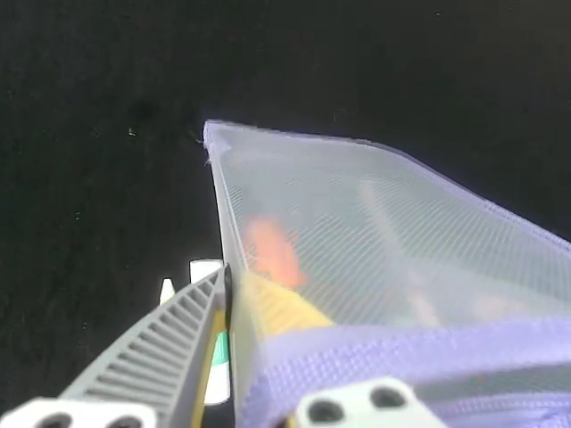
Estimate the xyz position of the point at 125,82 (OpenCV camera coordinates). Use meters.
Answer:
(-0.090, -0.076, 0.244)

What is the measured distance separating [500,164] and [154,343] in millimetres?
283

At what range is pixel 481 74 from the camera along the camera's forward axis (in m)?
0.292

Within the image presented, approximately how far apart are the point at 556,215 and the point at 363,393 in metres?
0.298

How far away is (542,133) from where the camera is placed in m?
0.300

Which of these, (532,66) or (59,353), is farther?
(532,66)

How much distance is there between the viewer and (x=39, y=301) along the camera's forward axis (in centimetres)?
23.1

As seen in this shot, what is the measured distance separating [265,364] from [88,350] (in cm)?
18.9

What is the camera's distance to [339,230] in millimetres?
219

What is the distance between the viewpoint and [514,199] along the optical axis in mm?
294

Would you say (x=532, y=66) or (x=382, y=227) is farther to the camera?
(x=532, y=66)

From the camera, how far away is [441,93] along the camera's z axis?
0.285 metres

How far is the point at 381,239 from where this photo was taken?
0.220 metres

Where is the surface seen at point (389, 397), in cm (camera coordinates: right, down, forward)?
(2.1, 3.5, 7.5)

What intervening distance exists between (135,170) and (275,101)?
0.320ft

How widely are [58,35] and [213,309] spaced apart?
21.3cm

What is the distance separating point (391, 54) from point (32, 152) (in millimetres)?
235

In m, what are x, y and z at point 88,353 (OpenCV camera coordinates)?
(-0.108, 0.084, 0.236)

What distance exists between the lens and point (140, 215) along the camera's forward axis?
0.243 meters

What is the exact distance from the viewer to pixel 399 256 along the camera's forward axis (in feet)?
0.696
